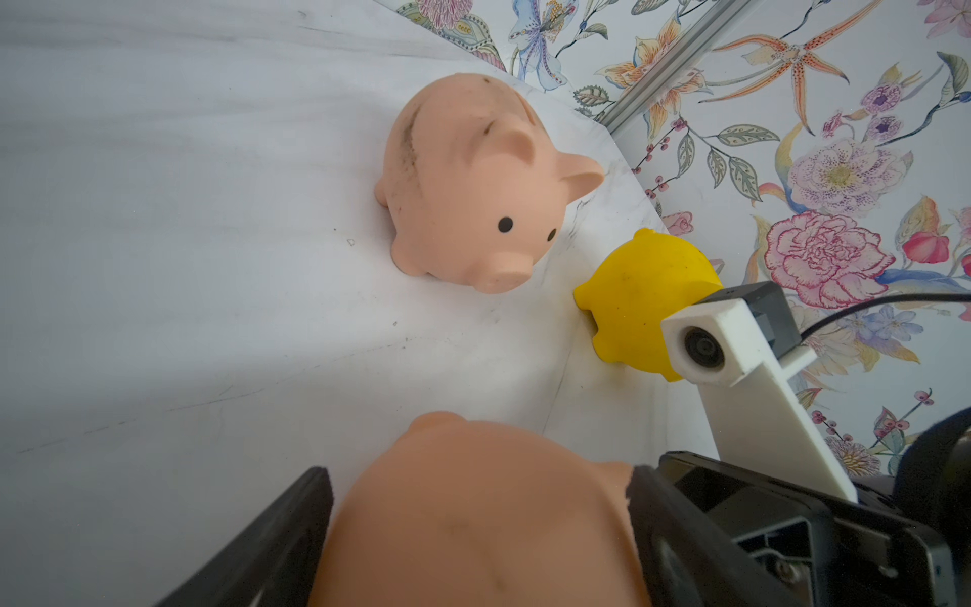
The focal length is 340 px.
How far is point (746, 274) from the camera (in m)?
0.613
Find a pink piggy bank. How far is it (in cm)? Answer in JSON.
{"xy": [477, 188], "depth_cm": 15.5}
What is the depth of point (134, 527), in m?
0.104
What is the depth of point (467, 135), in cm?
15.3
